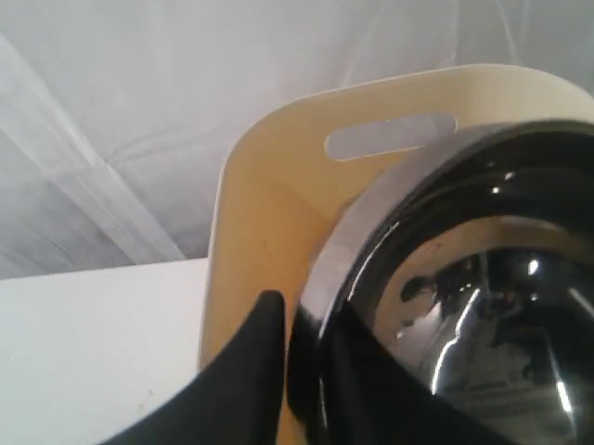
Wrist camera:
the surface at <383, 400> vs the surface at <123, 144> nearer camera: the surface at <383, 400>
distance from camera to the surface at <318, 175>: 292 mm
camera depth of the surface at <61, 219>: 463 mm
measured distance the surface at <383, 400> to the surface at <364, 180>: 239 mm
distance camera to the surface at <364, 180>: 303 mm
more remote of the surface at <92, 212> and the surface at <317, 230>: the surface at <92, 212>
